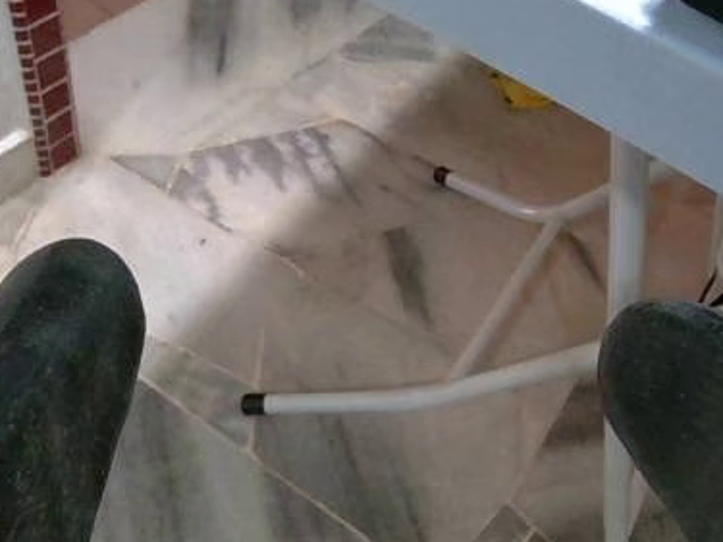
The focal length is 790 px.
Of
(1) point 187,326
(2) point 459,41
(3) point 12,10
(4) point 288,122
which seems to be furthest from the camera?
(4) point 288,122

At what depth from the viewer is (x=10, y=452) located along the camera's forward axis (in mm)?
62

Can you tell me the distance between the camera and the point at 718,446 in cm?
8.1

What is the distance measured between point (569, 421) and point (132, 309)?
37.92 inches

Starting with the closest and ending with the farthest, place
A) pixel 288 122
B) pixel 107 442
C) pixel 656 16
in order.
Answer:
pixel 107 442
pixel 656 16
pixel 288 122

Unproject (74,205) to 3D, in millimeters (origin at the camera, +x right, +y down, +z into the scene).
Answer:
(-381, -88, 1024)

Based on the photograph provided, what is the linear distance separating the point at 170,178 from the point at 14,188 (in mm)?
204

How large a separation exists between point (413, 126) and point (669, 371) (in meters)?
1.170

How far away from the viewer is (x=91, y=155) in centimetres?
107.8

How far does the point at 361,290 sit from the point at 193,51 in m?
0.504

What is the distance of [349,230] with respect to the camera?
3.566ft

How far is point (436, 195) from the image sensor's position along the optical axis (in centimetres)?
115.6

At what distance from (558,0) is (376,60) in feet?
3.541

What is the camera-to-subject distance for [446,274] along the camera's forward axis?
107.4cm

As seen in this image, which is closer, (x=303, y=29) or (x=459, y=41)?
(x=459, y=41)

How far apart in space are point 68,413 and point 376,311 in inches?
37.21

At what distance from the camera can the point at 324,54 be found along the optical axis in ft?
4.248

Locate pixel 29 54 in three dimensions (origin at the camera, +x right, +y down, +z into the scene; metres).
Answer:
(-0.388, -0.253, 0.897)

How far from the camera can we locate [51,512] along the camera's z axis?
7.0 cm

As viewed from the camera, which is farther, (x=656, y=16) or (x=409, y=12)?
(x=409, y=12)

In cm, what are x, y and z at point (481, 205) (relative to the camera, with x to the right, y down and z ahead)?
(17.6, -9.8, 116.1)

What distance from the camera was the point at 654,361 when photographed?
3.69 inches

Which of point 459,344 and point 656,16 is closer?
point 656,16
